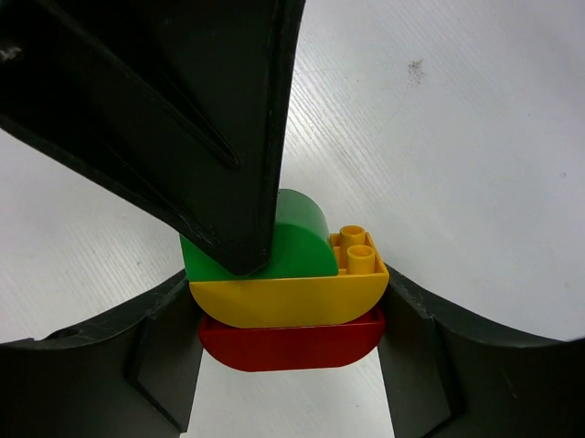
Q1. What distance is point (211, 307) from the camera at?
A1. 116 mm.

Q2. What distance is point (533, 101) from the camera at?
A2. 282 mm.

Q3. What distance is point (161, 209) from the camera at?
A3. 87 mm.

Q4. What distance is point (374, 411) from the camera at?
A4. 261 mm.

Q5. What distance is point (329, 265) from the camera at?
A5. 111 mm.

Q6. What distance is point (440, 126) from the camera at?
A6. 280 mm.

